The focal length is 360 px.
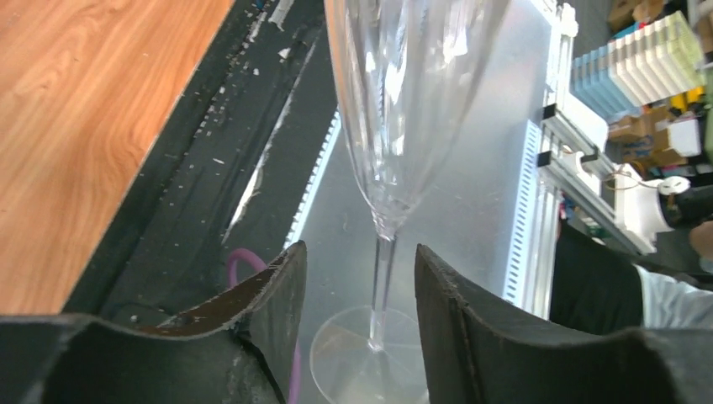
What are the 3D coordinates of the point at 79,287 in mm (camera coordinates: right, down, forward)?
(-210, 61, 266)

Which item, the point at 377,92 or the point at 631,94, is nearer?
the point at 377,92

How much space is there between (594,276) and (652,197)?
221mm

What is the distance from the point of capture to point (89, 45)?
29.2cm

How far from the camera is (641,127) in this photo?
286.0cm

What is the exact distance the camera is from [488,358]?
6.1 cm

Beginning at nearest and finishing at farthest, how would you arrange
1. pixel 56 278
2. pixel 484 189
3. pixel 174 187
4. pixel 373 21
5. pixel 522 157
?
pixel 373 21 < pixel 56 278 < pixel 174 187 < pixel 484 189 < pixel 522 157

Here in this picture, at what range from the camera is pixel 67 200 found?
0.883 feet

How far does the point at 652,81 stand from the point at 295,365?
1.98m

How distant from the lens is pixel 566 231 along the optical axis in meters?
0.87

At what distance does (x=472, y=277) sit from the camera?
0.51 metres

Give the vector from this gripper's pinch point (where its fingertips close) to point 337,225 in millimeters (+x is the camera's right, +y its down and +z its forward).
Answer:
(-26, 4, 249)

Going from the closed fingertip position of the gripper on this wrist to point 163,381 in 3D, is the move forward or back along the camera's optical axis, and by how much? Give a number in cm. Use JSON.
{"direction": "back", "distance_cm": 10.3}

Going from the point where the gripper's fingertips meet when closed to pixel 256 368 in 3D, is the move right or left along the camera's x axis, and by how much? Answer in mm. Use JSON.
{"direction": "left", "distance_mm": 20}

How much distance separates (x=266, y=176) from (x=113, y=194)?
0.420ft

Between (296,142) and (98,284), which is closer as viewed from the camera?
(98,284)

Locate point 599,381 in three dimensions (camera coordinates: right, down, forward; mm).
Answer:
(25, 19, 39)

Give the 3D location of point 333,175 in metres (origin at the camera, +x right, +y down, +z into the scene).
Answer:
(-0.033, -0.033, 0.405)

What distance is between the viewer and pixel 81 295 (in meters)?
0.27

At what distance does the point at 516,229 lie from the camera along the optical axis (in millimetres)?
593

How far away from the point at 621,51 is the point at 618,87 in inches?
6.21

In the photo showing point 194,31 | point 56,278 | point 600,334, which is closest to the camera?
point 56,278

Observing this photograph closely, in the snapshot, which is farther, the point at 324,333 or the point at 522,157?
the point at 522,157

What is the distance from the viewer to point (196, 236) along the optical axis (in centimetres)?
31.6

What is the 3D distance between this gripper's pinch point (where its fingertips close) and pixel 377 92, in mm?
74

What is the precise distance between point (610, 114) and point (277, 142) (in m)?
2.05

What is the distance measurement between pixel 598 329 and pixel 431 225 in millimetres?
636
